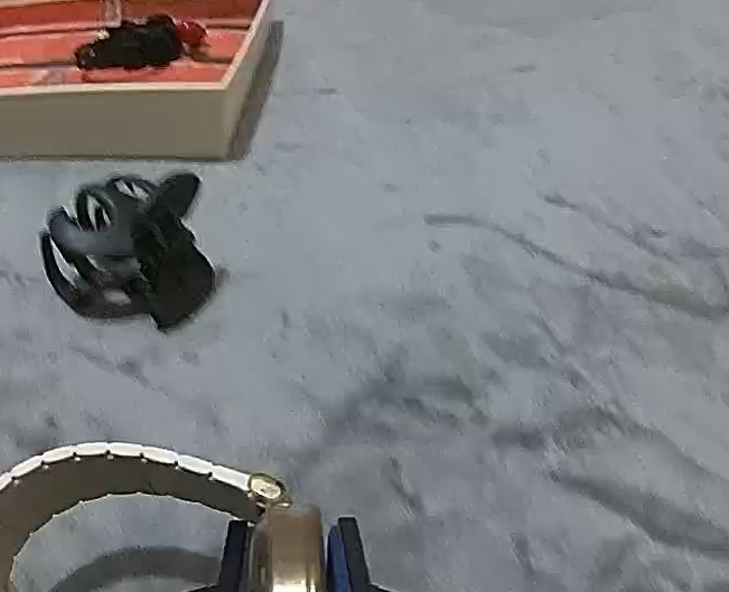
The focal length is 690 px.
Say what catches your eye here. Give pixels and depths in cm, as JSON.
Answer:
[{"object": "white-strapped watch", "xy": [83, 477], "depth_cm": 11.9}]

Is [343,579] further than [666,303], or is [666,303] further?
[666,303]

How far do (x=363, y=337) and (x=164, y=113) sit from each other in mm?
138

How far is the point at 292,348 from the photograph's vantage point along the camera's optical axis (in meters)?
0.20

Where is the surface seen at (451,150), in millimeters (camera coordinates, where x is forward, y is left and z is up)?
(308, -40, 66)

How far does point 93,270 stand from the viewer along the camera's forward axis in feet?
0.64

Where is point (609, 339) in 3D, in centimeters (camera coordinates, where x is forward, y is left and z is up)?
(21.7, -8.0, -1.3)

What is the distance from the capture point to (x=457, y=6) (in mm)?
548

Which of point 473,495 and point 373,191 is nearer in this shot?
point 473,495

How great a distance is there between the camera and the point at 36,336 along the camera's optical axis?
19.3 centimetres

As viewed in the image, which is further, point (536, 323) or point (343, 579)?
point (536, 323)

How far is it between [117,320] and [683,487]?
0.17m

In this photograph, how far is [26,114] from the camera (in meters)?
0.27

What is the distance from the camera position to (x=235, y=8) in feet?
1.52

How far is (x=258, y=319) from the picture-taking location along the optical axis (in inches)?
8.18

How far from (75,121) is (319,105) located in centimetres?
12.6

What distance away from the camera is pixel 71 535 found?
0.472ft

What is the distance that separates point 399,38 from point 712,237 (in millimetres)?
269
